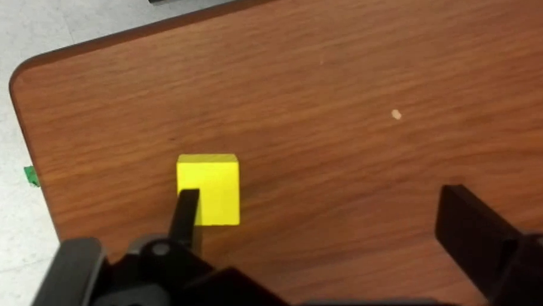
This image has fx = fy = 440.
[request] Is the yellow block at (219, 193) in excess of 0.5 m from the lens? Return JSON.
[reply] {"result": false}
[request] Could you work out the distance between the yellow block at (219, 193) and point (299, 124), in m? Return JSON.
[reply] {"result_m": 0.058}
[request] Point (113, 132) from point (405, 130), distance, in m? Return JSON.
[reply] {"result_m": 0.160}
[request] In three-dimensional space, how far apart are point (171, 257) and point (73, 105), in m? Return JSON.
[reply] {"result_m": 0.154}
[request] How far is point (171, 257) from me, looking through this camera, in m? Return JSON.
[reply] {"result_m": 0.109}
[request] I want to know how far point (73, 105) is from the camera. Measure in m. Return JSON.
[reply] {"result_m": 0.229}
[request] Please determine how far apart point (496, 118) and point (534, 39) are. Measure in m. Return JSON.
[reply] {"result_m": 0.046}
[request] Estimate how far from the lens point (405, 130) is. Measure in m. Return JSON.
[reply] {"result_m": 0.248}
